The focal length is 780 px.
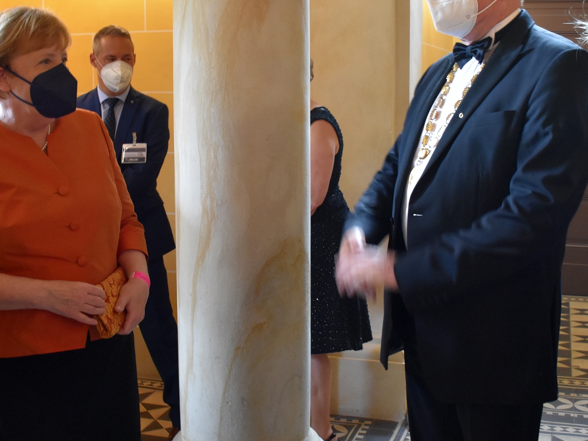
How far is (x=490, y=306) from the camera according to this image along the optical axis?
1943 millimetres

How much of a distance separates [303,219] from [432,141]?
2.08ft

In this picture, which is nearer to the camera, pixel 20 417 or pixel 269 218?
pixel 20 417

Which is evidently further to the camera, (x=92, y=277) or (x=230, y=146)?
(x=230, y=146)

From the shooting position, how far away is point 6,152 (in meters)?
1.89

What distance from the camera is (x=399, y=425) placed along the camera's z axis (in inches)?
165

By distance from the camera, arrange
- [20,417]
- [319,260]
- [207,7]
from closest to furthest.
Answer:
[20,417]
[207,7]
[319,260]

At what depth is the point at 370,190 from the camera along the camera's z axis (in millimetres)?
2362

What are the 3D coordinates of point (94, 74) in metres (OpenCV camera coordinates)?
(-1.24, -0.91, 4.80)

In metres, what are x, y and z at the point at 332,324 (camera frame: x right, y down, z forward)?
(0.17, 0.46, 3.49)

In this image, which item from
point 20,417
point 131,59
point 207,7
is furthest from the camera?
point 131,59

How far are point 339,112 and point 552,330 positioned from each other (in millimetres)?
2303

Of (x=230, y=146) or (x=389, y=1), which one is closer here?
(x=230, y=146)

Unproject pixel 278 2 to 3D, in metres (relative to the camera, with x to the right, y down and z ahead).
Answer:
(-0.05, -0.67, 2.41)

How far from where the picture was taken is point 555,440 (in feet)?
13.5

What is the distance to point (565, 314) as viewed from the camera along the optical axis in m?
6.75

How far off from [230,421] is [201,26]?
4.19 ft

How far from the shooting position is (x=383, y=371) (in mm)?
4268

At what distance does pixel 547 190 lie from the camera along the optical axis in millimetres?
1802

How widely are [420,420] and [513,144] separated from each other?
78cm

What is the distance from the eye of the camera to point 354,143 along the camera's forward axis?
13.5ft

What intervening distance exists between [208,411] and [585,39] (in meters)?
1.61

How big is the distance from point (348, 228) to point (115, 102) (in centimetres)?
238
